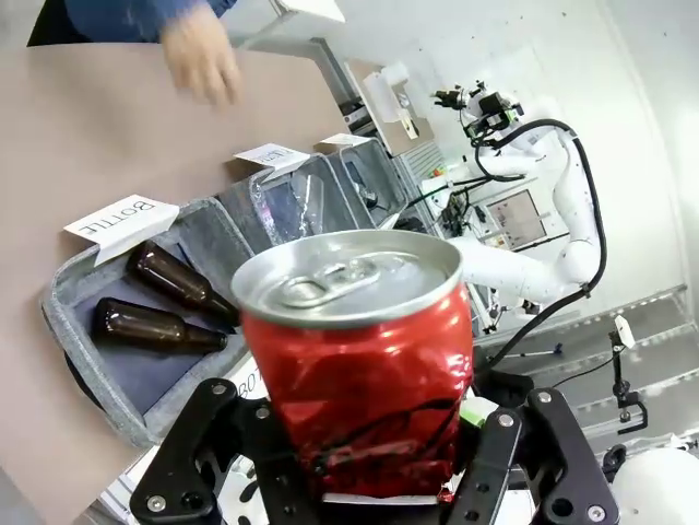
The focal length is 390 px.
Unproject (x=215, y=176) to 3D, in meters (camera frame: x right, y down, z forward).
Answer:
(-0.255, -0.192, 0.661)

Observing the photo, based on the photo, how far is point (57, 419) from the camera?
331mm

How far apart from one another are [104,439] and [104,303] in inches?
6.37

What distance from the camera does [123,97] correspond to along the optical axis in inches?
19.92

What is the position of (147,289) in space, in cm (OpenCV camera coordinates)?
(-28.6, 0.8, 48.7)

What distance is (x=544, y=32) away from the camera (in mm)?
2151

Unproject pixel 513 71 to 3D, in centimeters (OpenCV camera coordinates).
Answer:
(110.7, -149.7, 237.0)

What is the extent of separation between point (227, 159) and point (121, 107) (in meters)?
0.236

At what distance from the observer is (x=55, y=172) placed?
0.385 m

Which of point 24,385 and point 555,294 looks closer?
point 24,385

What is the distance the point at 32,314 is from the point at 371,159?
1029mm

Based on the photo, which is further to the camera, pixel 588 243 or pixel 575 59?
pixel 575 59

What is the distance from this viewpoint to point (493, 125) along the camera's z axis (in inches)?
33.07

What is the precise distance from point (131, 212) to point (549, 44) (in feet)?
9.388

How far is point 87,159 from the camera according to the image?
43.6 centimetres

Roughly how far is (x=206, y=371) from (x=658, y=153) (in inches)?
125.61

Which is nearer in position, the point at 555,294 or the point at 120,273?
the point at 120,273

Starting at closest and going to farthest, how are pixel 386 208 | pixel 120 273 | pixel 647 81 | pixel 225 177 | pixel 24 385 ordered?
pixel 24 385
pixel 120 273
pixel 225 177
pixel 386 208
pixel 647 81

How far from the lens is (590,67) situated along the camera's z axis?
84.67 inches

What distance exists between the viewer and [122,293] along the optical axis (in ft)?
1.478

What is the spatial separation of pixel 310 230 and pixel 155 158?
39.5 cm

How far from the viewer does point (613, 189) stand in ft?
8.229

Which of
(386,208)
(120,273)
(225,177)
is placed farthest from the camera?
(386,208)
